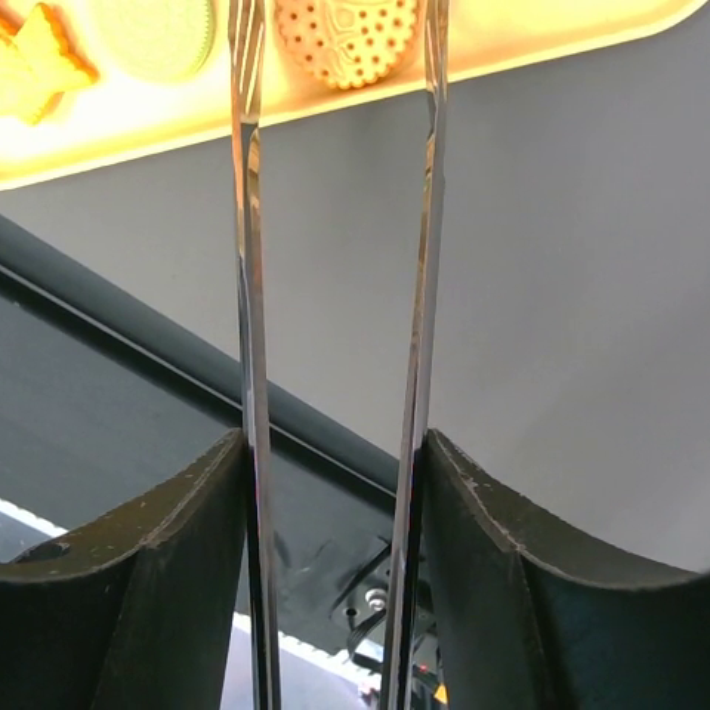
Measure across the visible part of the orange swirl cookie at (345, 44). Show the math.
Actual size ≈ 4.4 cm
Edge pixels: (284, 44), (411, 44)
Apparent size = 411 - 284 = 127 px
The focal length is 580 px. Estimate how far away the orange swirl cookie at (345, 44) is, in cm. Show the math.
Distance from the camera = focal length * actual size / apparent size = 580 * 4.4 / 127 = 20.1 cm
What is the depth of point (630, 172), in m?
0.22
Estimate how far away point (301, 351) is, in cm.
27.0
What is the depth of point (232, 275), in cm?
25.4
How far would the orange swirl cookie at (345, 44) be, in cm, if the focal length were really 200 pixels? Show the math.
Distance from the camera = focal length * actual size / apparent size = 200 * 4.4 / 127 = 6.9 cm
